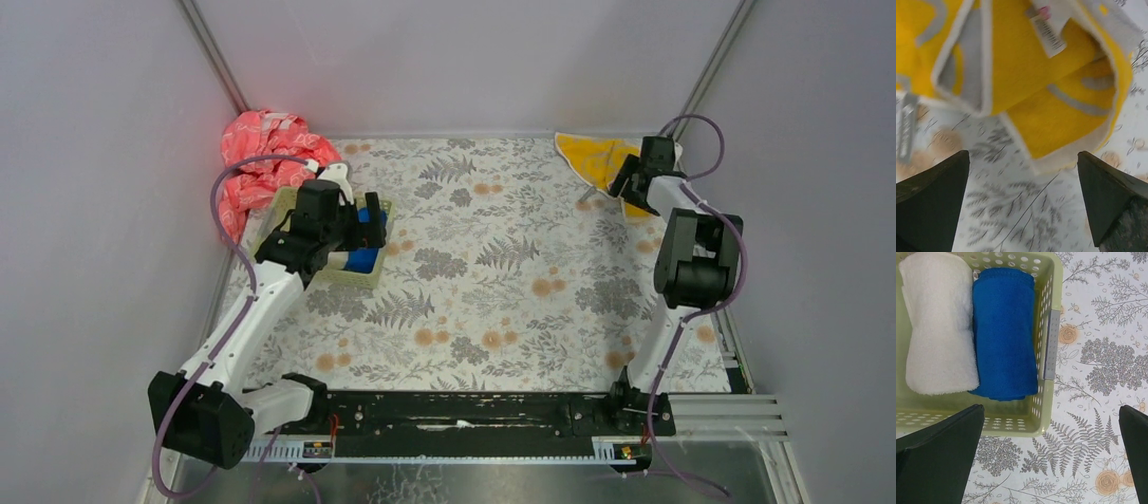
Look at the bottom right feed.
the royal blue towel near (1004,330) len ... 155 millimetres
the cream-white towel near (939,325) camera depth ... 247 millimetres
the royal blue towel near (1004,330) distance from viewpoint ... 260 millimetres
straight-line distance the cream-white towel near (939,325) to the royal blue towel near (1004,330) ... 71 millimetres
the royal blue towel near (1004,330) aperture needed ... 72 millimetres
